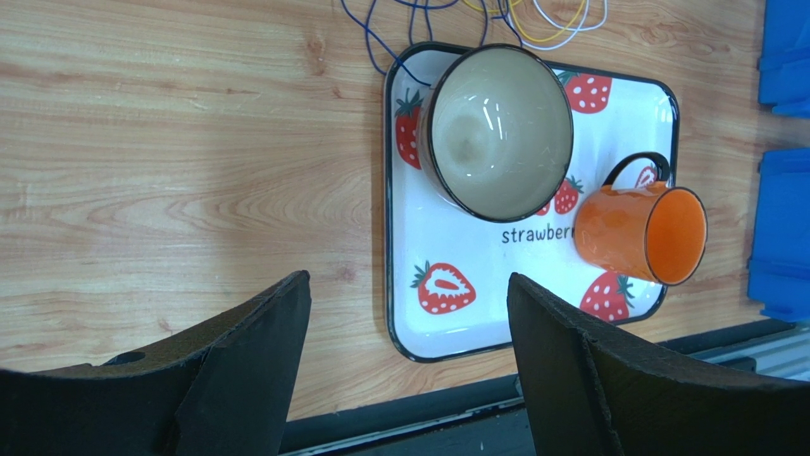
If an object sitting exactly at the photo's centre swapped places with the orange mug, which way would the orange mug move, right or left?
left
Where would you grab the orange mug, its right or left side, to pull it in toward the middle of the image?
left
